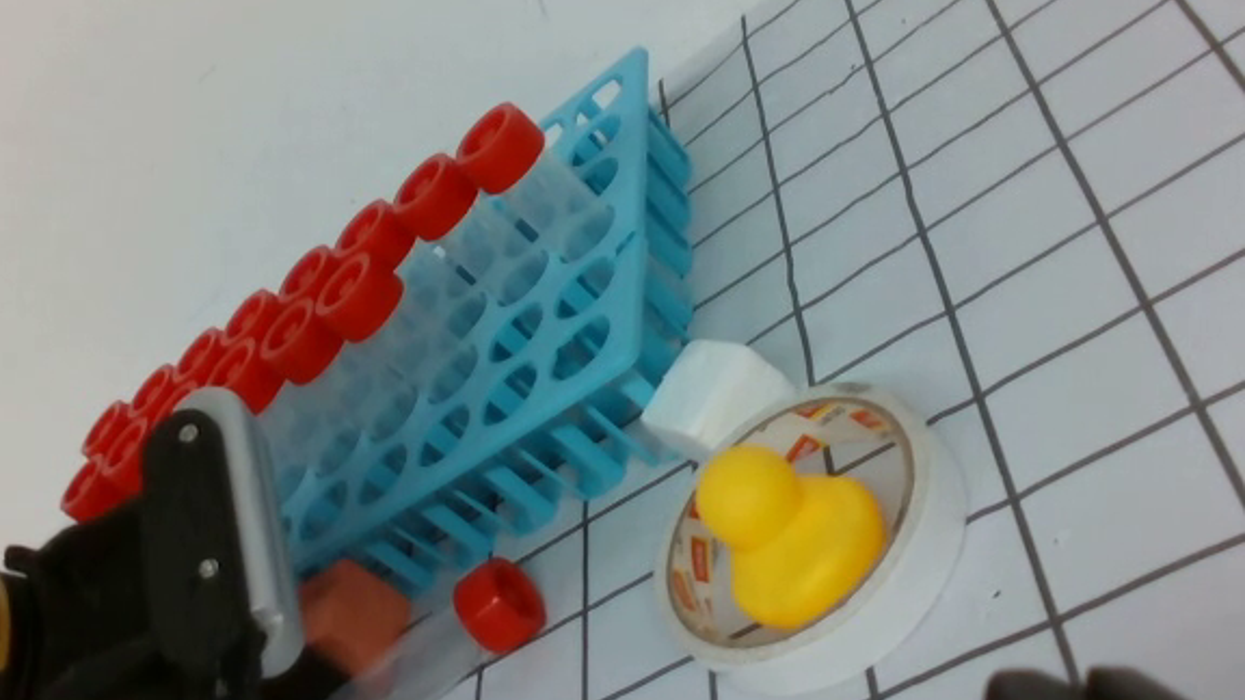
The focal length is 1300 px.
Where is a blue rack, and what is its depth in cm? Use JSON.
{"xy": [565, 364], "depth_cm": 42.8}
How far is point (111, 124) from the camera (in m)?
0.624
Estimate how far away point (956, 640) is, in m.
0.315
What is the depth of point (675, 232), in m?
0.496
